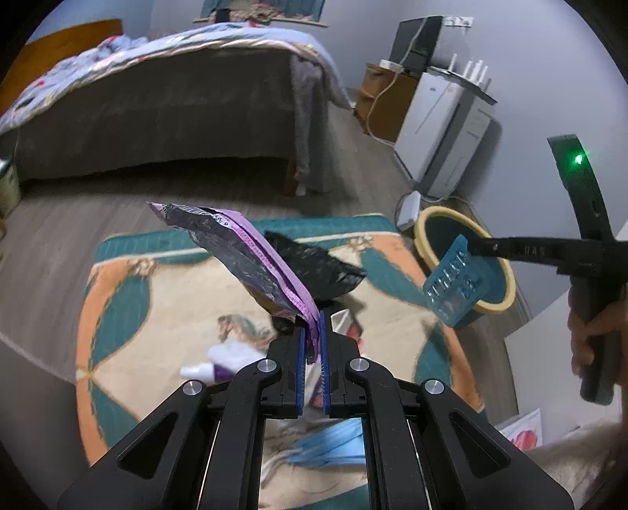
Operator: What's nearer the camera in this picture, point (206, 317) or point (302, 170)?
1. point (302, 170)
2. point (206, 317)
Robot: 2
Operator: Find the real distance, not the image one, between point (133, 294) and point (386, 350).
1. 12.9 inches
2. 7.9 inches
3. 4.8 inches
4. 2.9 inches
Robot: 1
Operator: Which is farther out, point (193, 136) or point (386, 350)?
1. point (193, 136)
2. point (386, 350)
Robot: 1
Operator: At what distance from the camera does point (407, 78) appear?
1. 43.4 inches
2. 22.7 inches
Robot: 1
